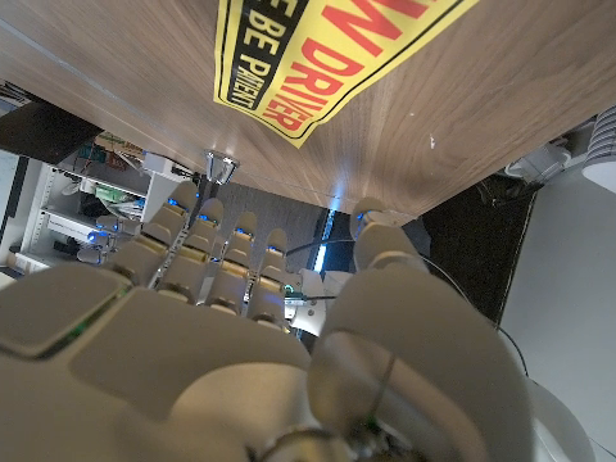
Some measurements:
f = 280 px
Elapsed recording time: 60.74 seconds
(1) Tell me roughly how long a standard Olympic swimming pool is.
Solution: A standard Olympic swimming pool is 50 metres long.
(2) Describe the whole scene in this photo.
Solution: A robotic hand with pale, segmented fingers reaches out beneath or against a wood-grain surface that bears a yellow sign with red and black lettering. Behind it are a dark floor, a pale wall on the right, and cluttered white shelving on the left. Small blue lights glow on the fingers.
(3) What's the camera's distance to the sticker at <318, 58>? Give it in mm. Don't use digits.
Solution: One hundred eighty millimetres.
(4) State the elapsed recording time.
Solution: The elapsed recording time is 60.74 seconds.
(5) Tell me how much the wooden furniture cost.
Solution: The photo can't show that.
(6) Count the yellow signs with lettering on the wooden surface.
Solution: One.
